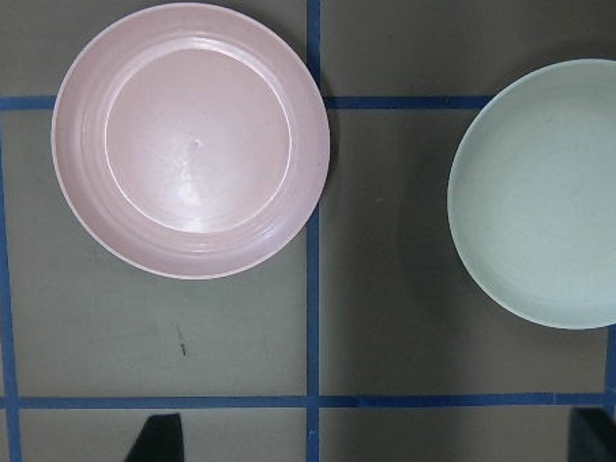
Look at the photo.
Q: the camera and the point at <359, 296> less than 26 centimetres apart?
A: no
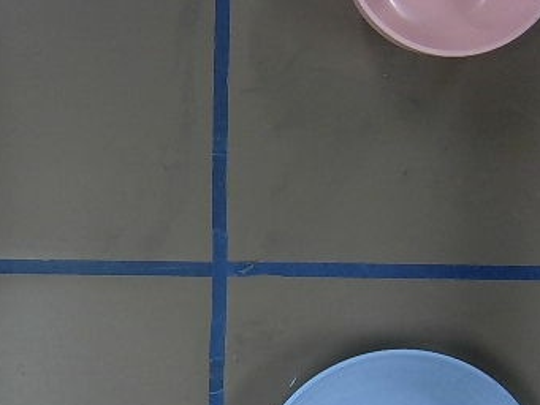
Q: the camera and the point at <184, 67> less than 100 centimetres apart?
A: yes
